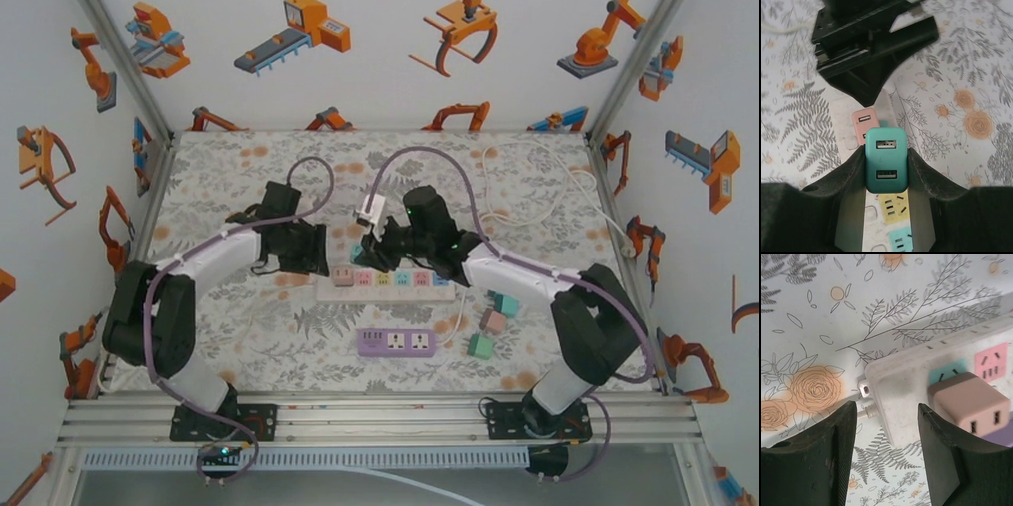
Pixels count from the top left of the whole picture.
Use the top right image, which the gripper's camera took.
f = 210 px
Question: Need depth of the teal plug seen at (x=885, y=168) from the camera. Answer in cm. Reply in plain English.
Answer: 12.3 centimetres from the camera.

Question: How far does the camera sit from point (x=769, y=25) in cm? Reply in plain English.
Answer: Approximately 32.8 centimetres.

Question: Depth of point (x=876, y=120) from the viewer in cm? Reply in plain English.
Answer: 21.2 centimetres, roughly.

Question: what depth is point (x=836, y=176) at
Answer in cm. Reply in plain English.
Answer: The camera is 9.0 centimetres from point (x=836, y=176).

